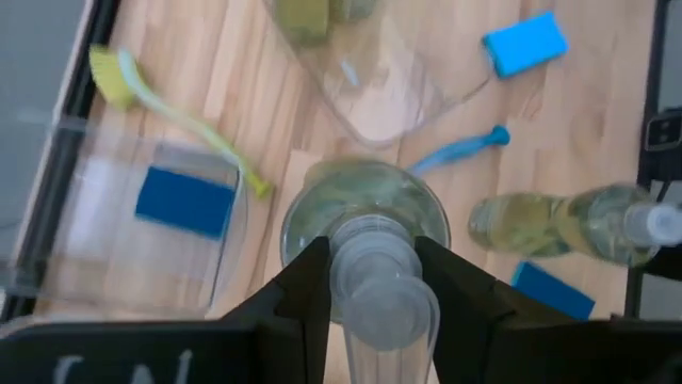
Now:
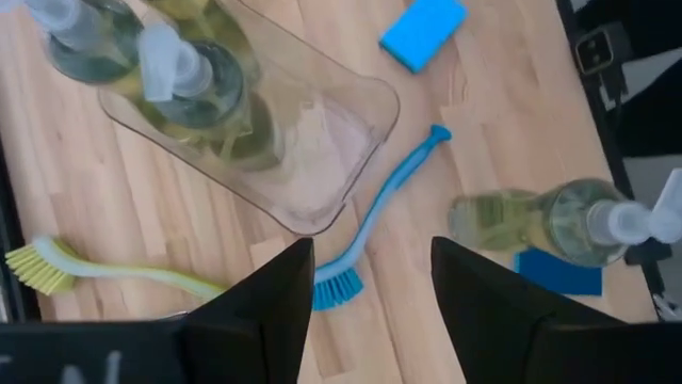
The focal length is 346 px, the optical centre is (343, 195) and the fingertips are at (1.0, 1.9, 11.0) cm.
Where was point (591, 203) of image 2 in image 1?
[630, 203]
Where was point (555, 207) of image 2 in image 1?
[597, 202]
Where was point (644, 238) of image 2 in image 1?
[678, 240]
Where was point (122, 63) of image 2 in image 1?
out of view
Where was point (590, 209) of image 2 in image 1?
[628, 209]
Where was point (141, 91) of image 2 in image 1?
out of view
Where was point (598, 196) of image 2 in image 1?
[636, 198]
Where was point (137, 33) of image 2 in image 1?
out of view
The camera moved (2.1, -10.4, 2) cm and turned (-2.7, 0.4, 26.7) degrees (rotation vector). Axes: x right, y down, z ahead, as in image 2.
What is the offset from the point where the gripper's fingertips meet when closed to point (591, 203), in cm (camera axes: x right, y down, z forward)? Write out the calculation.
Same point in image 1: (630, 203)
Lens distortion: small
Without the rotation = (630, 203) rotated by (2.7, -0.4, -26.7) degrees = (598, 58)
Parallax in y = 58 - 203 = -145 px
Pixels from centre = 58 - 195 = -137 px
Depth = (focal length · move down - pixels from centre · move ahead) / parallax = (346 · (-10.4) - (-137) · 2) / (-145) = (-3598.4 - (-274)) / (-145) = -3324.4 / (-145) = 22.9 cm
Right of the camera ≈ 16.6 cm
Down from the camera ≈ 0.5 cm
Offset = (right, down, depth) - fingertips = (16.6, 0.5, 22.9) - (1.0, 1.9, 11.0) = (15.6, -1.4, 11.9) cm
Between the fingers? no
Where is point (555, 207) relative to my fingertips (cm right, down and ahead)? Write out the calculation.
Same point in image 1: (597, 202)
Lens distortion: small
Without the rotation = (597, 202) rotated by (2.7, -0.4, -26.7) degrees = (568, 72)
Parallax in y = 72 - 207 = -135 px
Pixels from centre = 72 - 195 = -123 px
Depth = (focal length · move down - pixels from centre · move ahead) / parallax = (346 · (-10.4) - (-123) · 2) / (-135) = (-3598.4 - (-246)) / (-135) = -3352.4 / (-135) = 24.8 cm
Right of the camera = (x - centre x) · depth / focal length = (555 - 343) · 24.8 / 346 = 15.2 cm
Down from the camera = (y - centre y) · depth / focal length = (207 - 195) · 24.8 / 346 = 0.9 cm
Offset = (right, down, depth) - fingertips = (15.2, 0.9, 24.8) - (1.0, 1.9, 11.0) = (14.2, -1.0, 13.8) cm
Between the fingers? no
